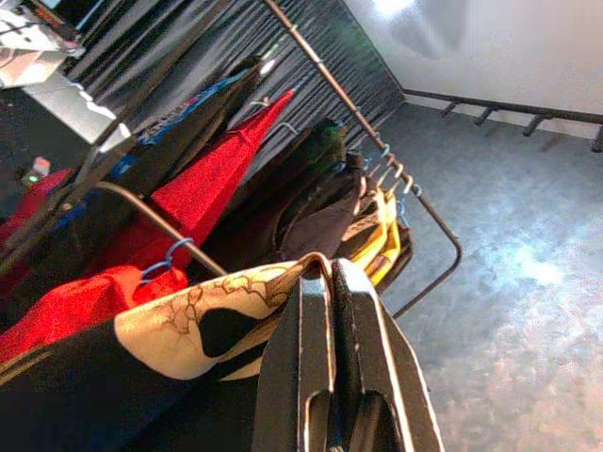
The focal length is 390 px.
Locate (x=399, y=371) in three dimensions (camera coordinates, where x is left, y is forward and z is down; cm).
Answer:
(-1.8, 7.0, 2.8)

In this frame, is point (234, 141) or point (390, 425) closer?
point (390, 425)

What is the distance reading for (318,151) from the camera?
0.806m

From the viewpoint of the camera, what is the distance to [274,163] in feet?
2.774

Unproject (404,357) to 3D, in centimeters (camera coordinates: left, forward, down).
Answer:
(-2.0, 7.3, 2.6)

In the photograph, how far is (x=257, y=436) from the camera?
0.206 feet

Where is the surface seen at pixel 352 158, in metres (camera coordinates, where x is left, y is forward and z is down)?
(-0.109, 0.838, -0.143)

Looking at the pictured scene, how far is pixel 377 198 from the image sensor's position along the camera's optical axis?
860 mm

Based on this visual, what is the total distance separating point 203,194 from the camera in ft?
2.160

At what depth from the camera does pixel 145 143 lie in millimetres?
636

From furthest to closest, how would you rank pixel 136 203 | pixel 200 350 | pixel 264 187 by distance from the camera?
1. pixel 264 187
2. pixel 136 203
3. pixel 200 350

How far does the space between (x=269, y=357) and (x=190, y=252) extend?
60.4 centimetres

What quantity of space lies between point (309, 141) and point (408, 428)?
0.792m

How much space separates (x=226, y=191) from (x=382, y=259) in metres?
0.380

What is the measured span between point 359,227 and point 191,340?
72.7 cm

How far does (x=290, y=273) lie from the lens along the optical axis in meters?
0.103

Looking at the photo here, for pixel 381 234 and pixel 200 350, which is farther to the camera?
pixel 381 234

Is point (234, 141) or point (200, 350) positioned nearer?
point (200, 350)

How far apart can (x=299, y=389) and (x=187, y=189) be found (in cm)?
62.1

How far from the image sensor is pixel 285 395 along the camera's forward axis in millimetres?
67

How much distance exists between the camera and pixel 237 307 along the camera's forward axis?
0.111 m

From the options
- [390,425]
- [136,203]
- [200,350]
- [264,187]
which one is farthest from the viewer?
[264,187]

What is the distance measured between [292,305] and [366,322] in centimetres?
1.7
